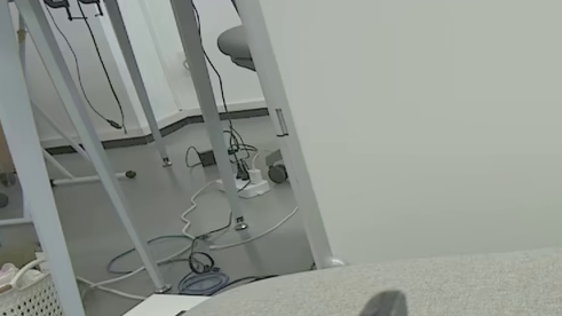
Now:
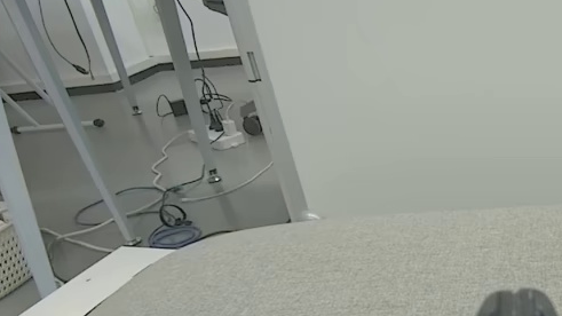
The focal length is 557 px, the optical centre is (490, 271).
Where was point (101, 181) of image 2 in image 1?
[133, 230]
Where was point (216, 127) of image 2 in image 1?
[243, 176]
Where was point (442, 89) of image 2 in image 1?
[459, 139]
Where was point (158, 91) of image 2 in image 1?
[187, 142]
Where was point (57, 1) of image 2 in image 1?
[94, 61]
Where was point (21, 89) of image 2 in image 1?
[57, 144]
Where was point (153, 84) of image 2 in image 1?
[183, 136]
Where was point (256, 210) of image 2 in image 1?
[281, 256]
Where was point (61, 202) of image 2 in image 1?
[95, 251]
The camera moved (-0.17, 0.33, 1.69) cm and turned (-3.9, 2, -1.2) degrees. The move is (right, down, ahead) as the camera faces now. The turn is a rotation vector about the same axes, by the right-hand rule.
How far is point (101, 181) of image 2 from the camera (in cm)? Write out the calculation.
In image 1: (133, 230)
Lens distortion: too large to triangulate
Estimated depth ≈ 123.0 cm
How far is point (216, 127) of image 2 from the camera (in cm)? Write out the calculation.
In image 1: (243, 176)
Lens distortion: small
Without the rotation = (243, 176) rotated by (3.9, -2, 1.2) degrees = (218, 129)
Parallax in x = 218 - 216 = 2 px, too small to triangulate
Estimated depth ≈ 192.8 cm
